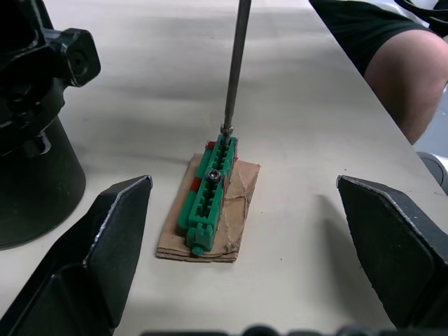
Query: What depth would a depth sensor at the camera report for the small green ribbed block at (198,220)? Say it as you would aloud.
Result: Eighty-five millimetres.
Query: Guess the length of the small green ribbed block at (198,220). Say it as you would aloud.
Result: Forty-three millimetres.
